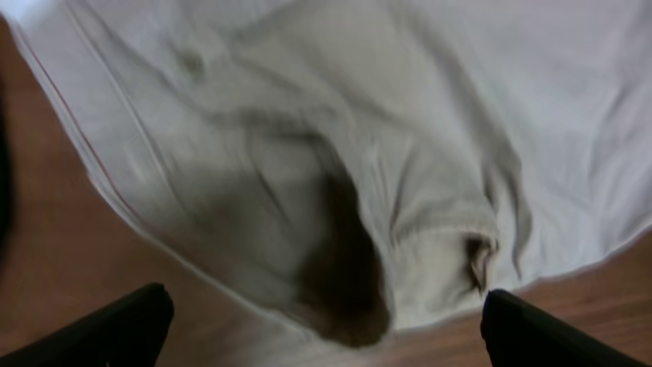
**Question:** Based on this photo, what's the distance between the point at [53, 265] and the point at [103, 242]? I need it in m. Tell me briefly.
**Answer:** The distance is about 0.036 metres.

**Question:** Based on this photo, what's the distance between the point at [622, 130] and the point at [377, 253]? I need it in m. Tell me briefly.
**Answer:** The distance is about 0.241 metres.

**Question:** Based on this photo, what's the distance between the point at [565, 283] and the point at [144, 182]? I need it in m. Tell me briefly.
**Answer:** The distance is about 0.350 metres.

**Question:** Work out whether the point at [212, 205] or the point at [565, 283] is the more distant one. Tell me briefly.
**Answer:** The farther one is the point at [565, 283].

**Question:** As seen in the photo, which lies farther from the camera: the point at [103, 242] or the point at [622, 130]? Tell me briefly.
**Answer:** The point at [622, 130] is further.

